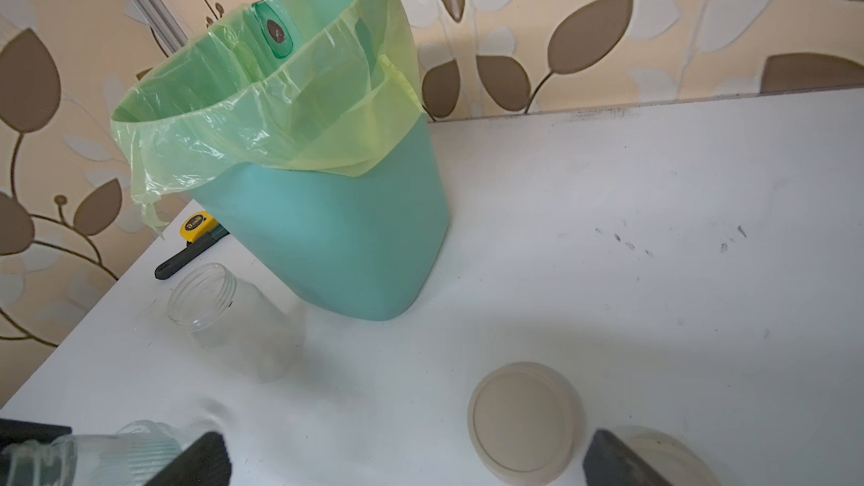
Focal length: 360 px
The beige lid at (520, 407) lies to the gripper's right.
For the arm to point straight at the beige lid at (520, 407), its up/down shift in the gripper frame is 15.1 centimeters down.
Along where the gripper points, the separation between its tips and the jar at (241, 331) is 21.4 centimeters.
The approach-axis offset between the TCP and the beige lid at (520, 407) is 14.6 centimeters.
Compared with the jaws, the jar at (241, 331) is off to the left.
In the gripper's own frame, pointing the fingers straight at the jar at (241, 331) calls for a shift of 15.8 centimeters left and 13.5 centimeters down.
